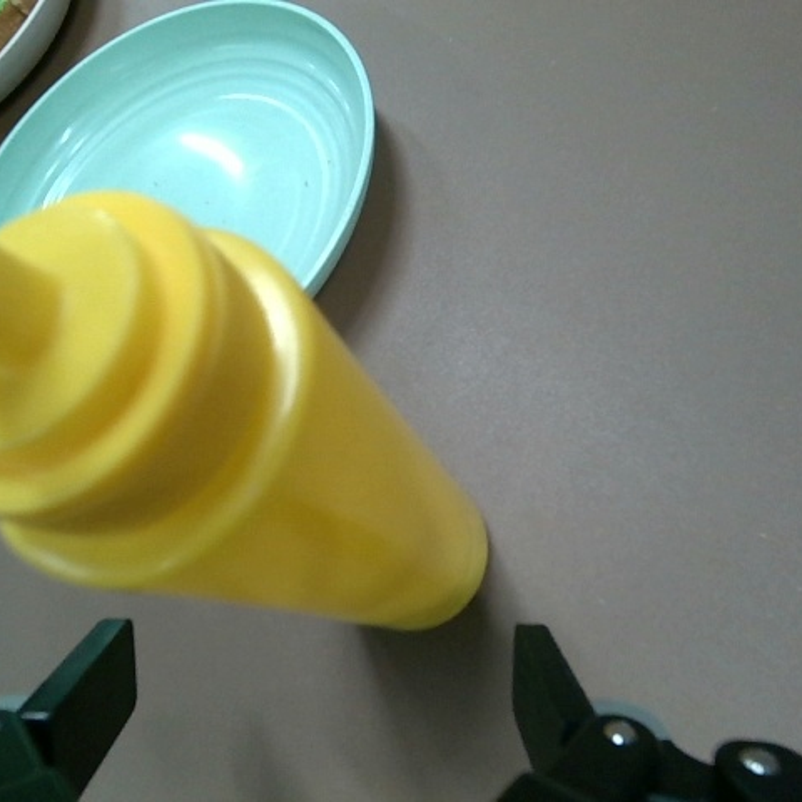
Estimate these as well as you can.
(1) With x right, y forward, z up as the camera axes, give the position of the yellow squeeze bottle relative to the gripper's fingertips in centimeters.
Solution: (-1.1, -10.4, 6.1)
